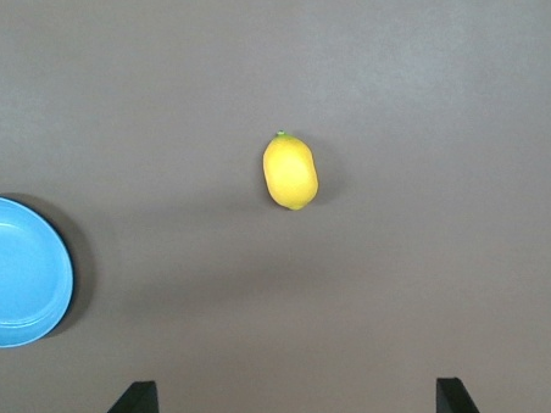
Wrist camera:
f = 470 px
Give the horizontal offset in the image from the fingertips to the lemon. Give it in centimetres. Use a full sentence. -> The side-to-side move that centers the gripper on the lemon is 3.1 centimetres to the left.
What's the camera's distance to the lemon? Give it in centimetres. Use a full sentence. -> Relative to the camera, the lemon sits at a depth of 53.4 centimetres.
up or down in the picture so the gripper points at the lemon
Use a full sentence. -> For pointing at the lemon, the required shift in the wrist image is up.
